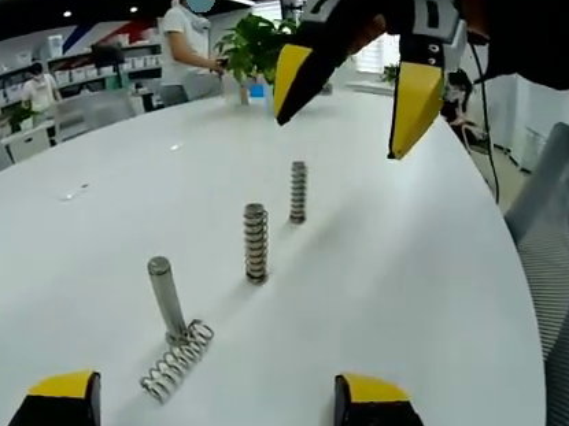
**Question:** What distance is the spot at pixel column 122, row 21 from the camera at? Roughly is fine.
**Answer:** ~173 in

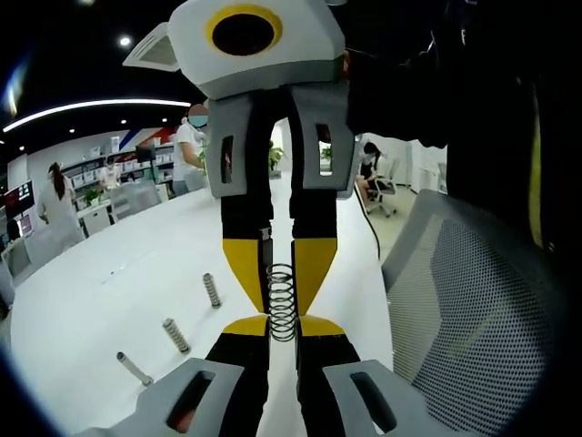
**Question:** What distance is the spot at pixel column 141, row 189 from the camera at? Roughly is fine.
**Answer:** ~81 in

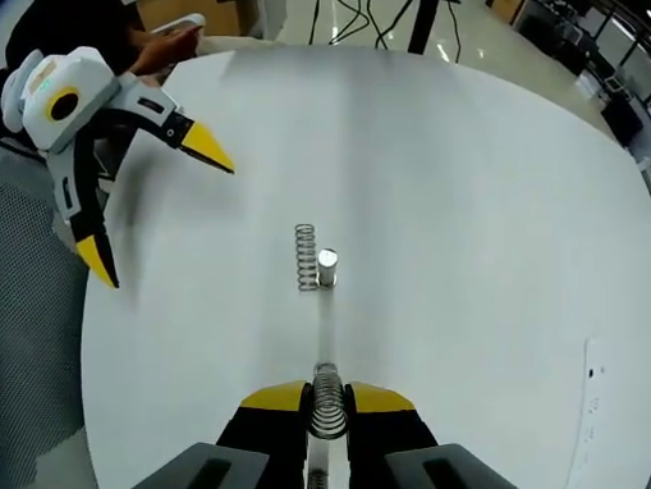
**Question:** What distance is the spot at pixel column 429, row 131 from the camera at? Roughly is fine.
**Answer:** ~11 in

